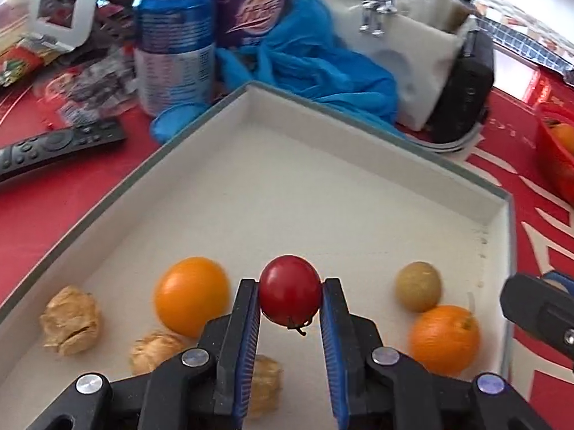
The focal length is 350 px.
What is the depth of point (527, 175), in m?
0.291
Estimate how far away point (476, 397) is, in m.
0.061
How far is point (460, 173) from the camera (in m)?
0.217
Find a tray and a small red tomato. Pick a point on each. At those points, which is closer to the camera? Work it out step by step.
Tray: at (272, 175), depth ≈ 23.1 cm
Small red tomato: at (288, 282), depth ≈ 11.0 cm
Comparison: 11.0 < 23.1
Closer to the camera: small red tomato
